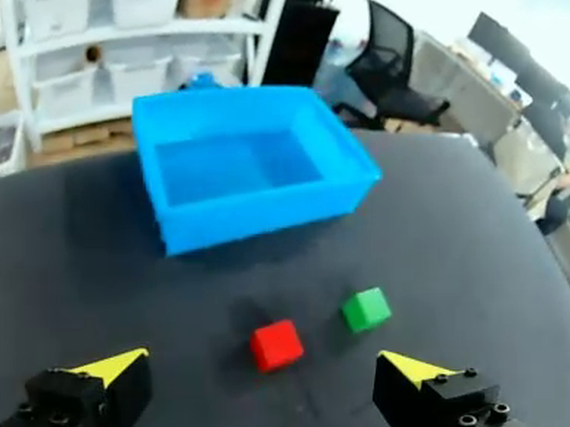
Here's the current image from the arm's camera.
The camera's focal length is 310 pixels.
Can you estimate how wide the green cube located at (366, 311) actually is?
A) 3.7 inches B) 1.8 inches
B
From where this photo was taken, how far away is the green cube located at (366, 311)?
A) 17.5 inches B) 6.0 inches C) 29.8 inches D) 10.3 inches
D
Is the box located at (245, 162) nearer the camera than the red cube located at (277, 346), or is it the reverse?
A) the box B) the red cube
B
